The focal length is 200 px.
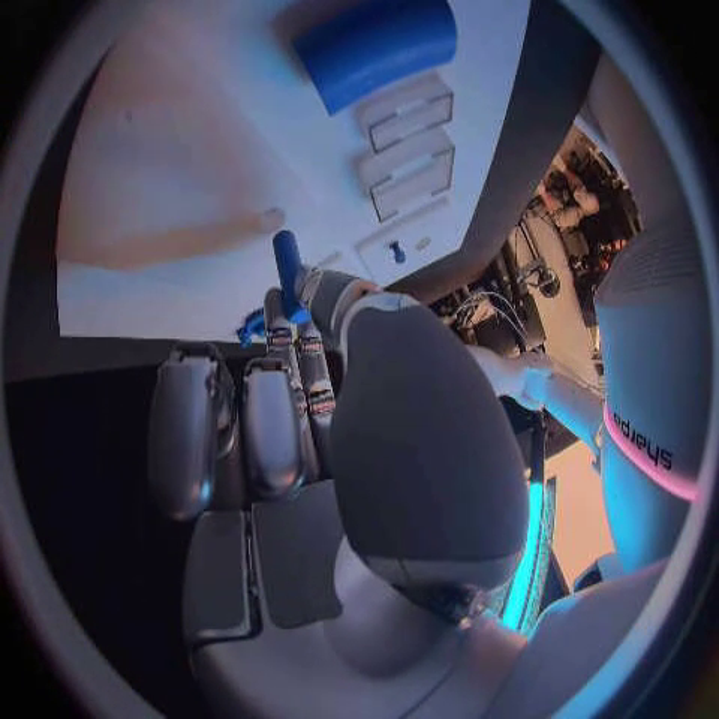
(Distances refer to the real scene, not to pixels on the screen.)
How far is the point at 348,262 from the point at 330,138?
0.139 meters

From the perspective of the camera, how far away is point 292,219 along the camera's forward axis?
14.2 cm

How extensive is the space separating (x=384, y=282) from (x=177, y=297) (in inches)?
11.54

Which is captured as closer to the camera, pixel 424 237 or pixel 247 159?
pixel 247 159

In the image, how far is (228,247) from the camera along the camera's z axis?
13.4 cm

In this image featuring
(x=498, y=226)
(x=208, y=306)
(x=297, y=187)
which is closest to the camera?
(x=297, y=187)

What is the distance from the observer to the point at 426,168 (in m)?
0.117

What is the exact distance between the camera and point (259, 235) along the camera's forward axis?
142 millimetres

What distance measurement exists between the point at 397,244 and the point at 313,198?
0.121 meters

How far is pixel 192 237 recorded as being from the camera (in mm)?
106

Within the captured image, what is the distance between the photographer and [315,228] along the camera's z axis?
0.162 metres

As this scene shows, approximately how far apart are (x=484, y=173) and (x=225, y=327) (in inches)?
13.63

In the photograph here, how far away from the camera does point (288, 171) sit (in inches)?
4.10

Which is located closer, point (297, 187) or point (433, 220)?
point (297, 187)

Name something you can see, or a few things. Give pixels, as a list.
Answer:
- board (165, 167)
- peg (288, 268)

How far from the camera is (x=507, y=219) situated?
26.4 cm

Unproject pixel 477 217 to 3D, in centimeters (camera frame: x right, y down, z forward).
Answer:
(17.8, -16.3, 23.5)

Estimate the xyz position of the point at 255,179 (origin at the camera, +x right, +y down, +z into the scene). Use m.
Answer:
(-0.062, -0.089, 0.098)
